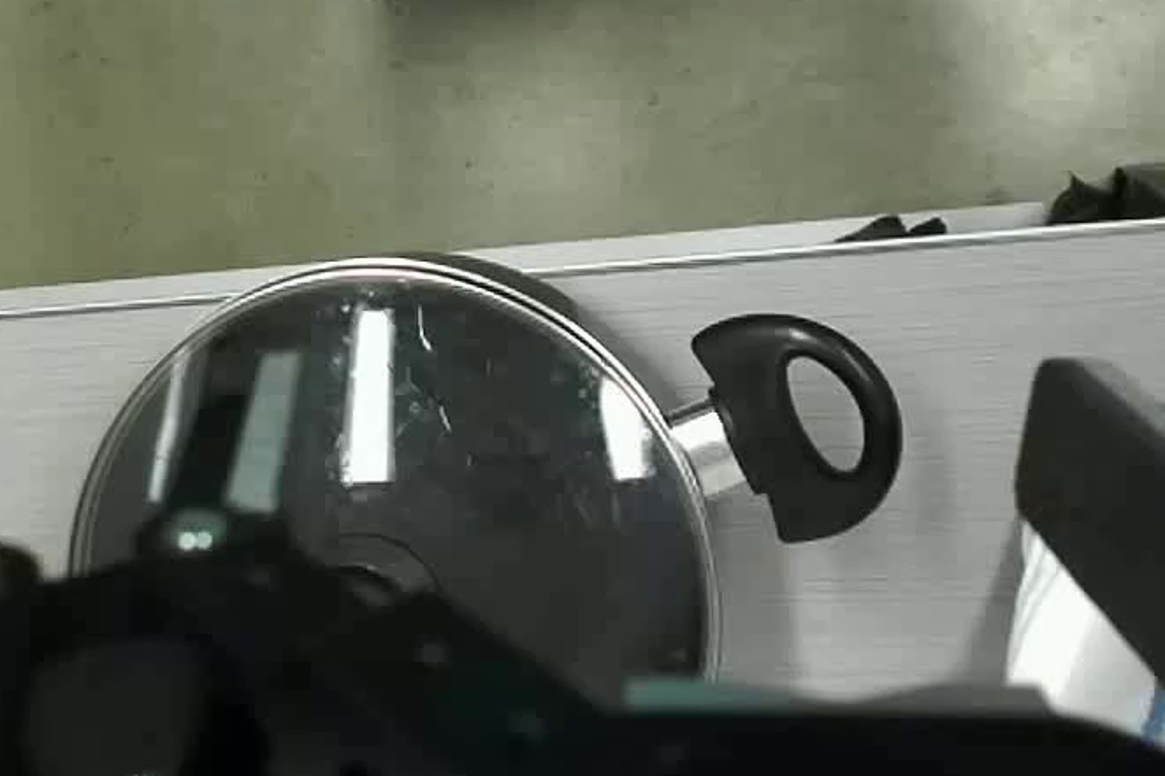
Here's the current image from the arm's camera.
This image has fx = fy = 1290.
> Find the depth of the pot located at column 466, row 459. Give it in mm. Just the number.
505
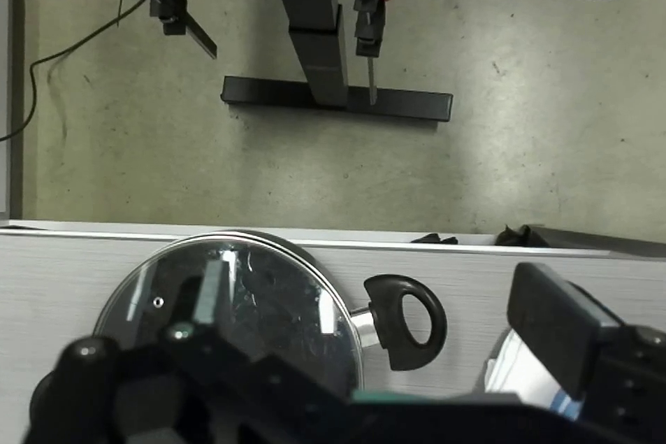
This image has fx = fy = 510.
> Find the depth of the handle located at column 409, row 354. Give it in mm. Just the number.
426
